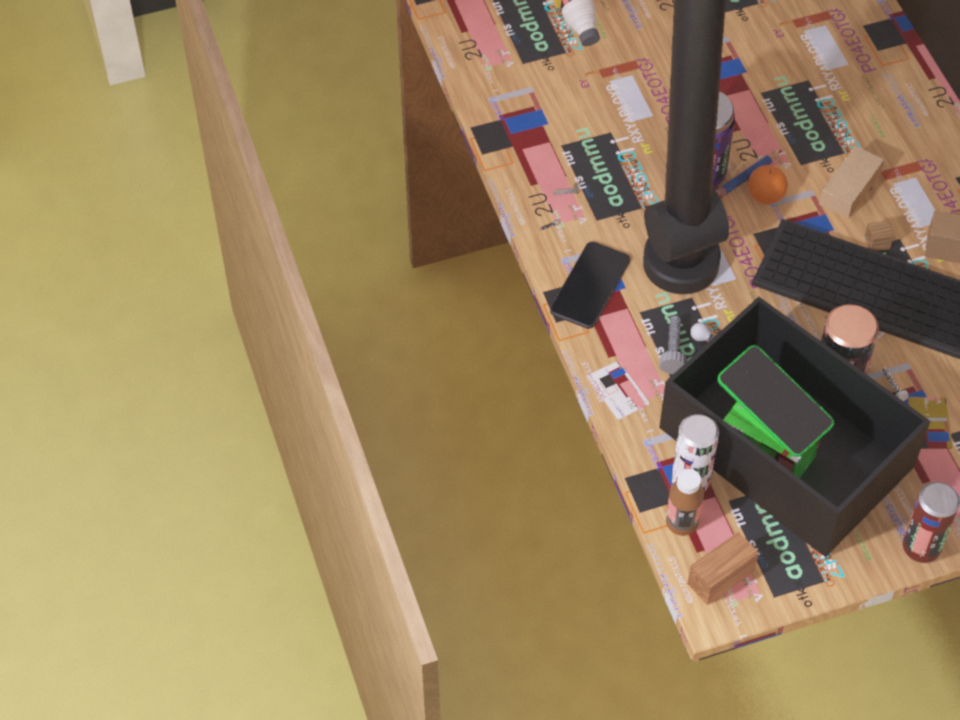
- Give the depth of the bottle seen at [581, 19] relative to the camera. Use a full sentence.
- The bottle seen at [581, 19] has a depth from the camera of 2.98 metres.
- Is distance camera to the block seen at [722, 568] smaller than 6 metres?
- Yes
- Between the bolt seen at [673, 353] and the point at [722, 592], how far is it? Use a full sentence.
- Going straight from the point at [722, 592] to the bolt seen at [673, 353] covers 0.37 metres.
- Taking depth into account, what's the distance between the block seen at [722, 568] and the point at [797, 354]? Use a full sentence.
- Measured in 3D, the distance from the block seen at [722, 568] to the point at [797, 354] is 0.36 metres.
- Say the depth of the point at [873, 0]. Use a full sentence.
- Seen from the camera, the point at [873, 0] lies at a depth of 3.28 metres.
